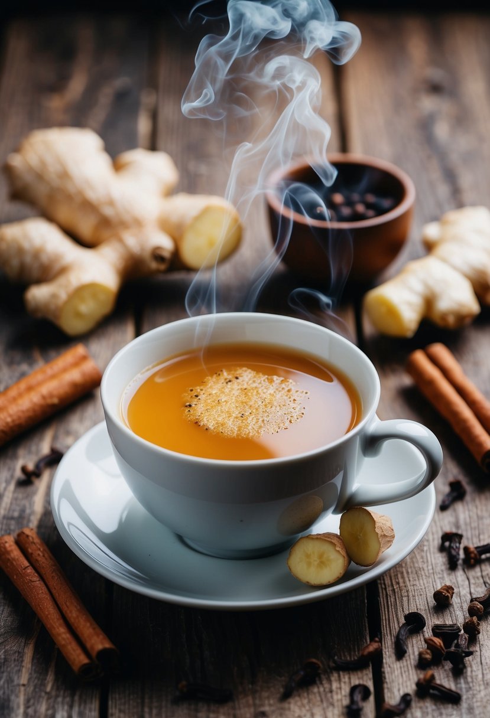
The real width of the ginger root @ (439,277) is roughly 43 millimeters.
The estimated width of the white teacup is 90 millimeters.
Taking its longest dimension, the white saucer measures about 137 millimeters.
The cinnamon stick @ (67,599) is at a depth of 453 millimeters.
The span of the wooden bowl from edge to edge is 79 millimeters.
The physical width of the cut ginger piece @ (318,558) comes out to 22 millimeters.
